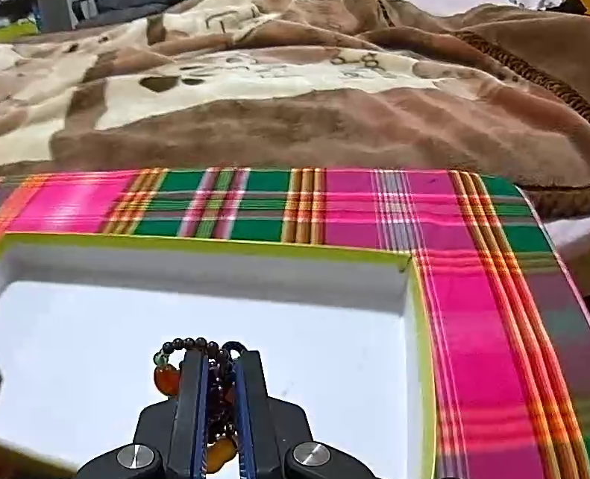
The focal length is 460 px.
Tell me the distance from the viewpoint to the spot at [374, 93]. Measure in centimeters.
approx. 72.9 cm
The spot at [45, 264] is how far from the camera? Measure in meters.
approx. 0.290 m
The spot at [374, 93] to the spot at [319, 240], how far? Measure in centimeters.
approx. 48.4 cm
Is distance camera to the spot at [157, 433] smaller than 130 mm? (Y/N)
Y
